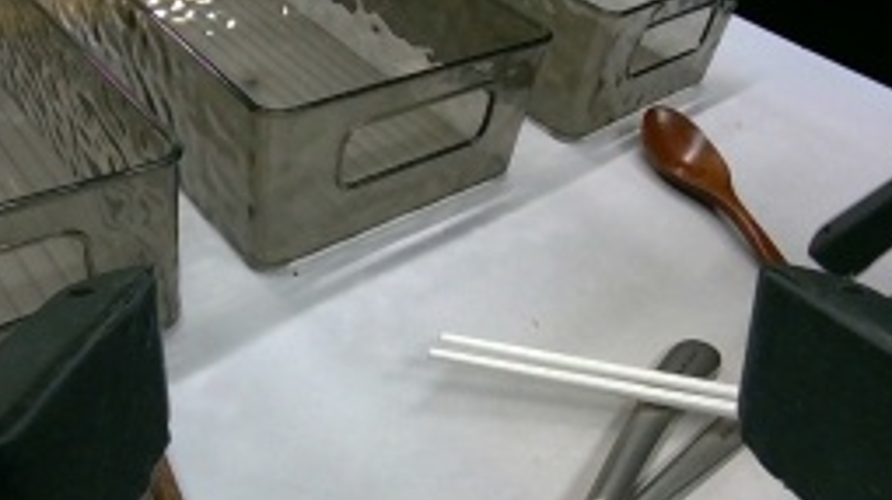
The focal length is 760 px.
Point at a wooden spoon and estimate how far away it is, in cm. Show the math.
Position in the image: (680, 155)
Endpoints: (646, 117), (779, 251)
Apparent size = sqrt((779 - 646)^2 + (251 - 117)^2) = 189 px
True size: about 10.0 cm
Depth = focal length * true size / apparent size = 760 * 10.0 / 189 = 40.2 cm
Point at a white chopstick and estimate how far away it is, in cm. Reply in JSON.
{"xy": [676, 400], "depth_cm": 27.9}
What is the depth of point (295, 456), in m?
0.246
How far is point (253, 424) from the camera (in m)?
0.253
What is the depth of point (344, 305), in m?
0.301
